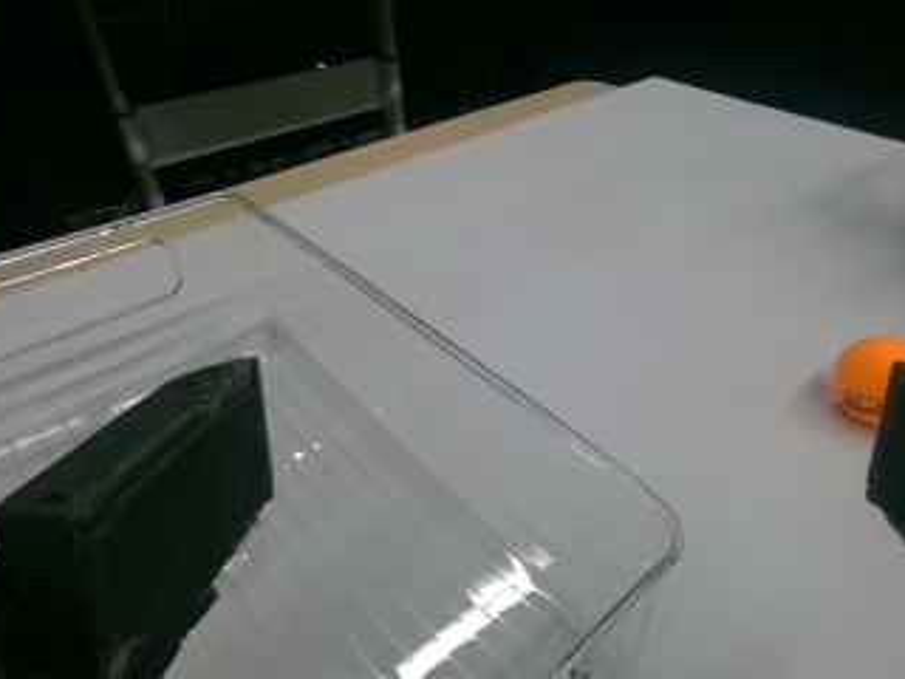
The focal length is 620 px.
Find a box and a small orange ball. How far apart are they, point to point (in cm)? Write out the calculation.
Box: at (459, 553), depth ≈ 23.0 cm
Small orange ball: at (866, 360), depth ≈ 26.8 cm
Offset in the image plane ≈ 18.9 cm
Depth offset = 26.8 − 23.0 = 3.8 cm
Total distance = √(offset in the image plane² + depth offset²) = √(18.9² + 3.8²) = 19.3 cm
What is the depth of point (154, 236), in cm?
27.3
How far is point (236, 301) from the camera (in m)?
0.320
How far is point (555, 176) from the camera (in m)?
0.491
